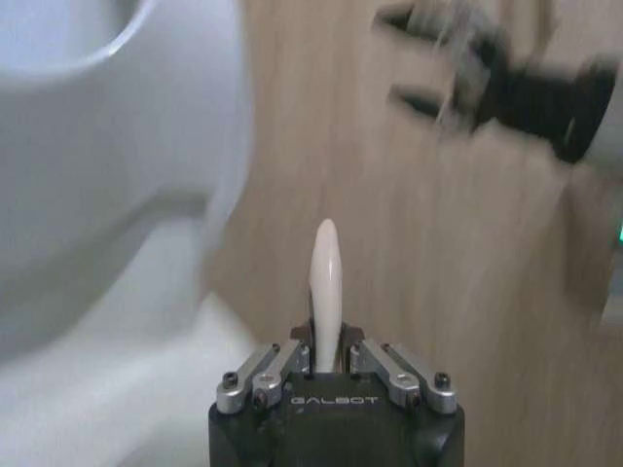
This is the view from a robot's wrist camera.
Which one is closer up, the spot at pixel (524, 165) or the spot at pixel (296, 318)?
The spot at pixel (524, 165).
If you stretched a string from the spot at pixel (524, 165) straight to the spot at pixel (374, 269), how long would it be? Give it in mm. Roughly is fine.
252 mm.
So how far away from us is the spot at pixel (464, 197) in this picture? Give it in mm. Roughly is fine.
487 mm.
